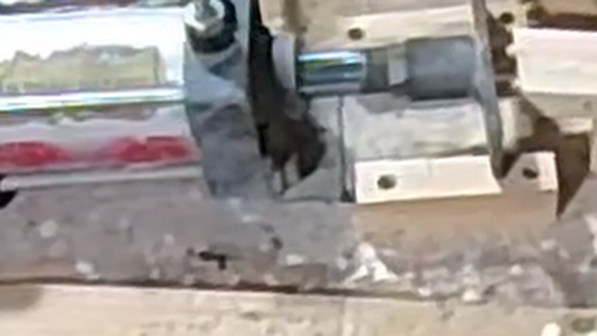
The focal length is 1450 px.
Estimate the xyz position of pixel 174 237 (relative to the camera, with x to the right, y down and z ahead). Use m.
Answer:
(-0.066, 0.037, 0.788)

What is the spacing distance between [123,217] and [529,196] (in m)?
0.220

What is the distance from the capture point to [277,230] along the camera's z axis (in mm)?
784

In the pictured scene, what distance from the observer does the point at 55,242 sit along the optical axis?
31.17 inches

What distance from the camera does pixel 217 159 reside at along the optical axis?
0.768 metres

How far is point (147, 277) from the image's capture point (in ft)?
2.544

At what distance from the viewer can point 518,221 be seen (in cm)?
77.1

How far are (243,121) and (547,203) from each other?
0.173 meters

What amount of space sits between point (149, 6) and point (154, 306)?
6.20 inches

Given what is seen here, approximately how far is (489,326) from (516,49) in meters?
0.148

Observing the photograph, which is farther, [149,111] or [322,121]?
[322,121]

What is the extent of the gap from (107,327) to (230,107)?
0.135m

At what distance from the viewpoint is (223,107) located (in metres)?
0.719

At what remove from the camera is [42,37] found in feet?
2.463

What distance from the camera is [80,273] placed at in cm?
77.9

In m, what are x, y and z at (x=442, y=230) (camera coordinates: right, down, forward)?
(0.077, 0.034, 0.776)

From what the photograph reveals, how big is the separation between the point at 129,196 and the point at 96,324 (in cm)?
7.8

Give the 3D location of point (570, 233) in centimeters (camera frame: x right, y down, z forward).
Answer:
(14.6, 3.6, 77.0)

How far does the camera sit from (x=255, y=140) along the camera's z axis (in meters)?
0.752
